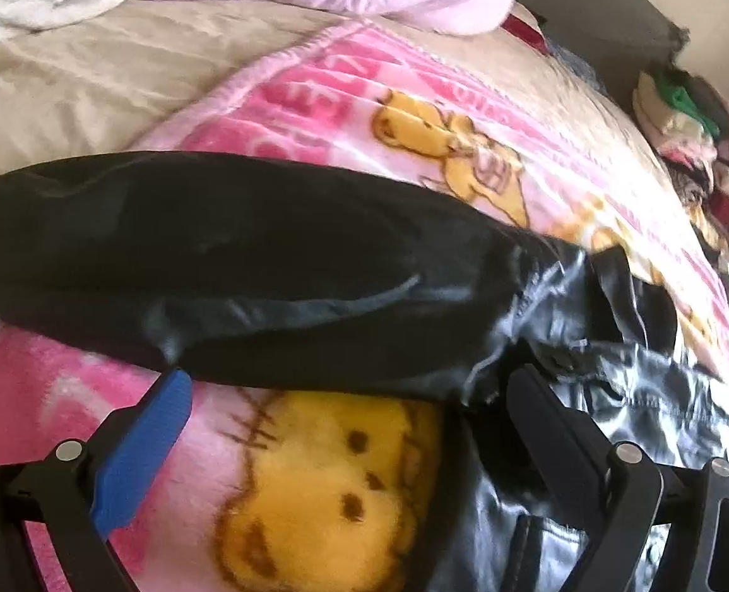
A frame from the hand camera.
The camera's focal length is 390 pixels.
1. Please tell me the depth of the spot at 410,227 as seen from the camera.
0.260m
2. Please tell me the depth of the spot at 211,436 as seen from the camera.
0.160m
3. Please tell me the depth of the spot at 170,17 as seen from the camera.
0.393m
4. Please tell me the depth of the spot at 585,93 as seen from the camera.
1.134m
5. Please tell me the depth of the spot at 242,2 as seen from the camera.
0.494m
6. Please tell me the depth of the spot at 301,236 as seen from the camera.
0.224m
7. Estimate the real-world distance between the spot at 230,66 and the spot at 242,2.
0.279m
